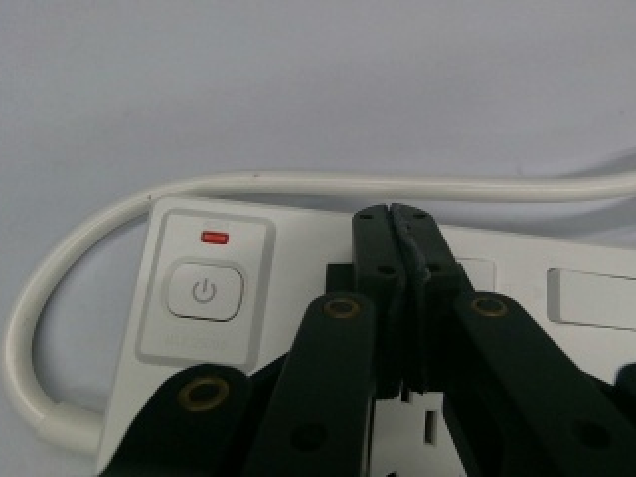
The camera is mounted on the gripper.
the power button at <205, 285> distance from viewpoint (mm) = 106
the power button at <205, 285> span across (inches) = 0.7
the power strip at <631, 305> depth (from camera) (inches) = 4.5
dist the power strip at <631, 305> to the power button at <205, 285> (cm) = 11.0
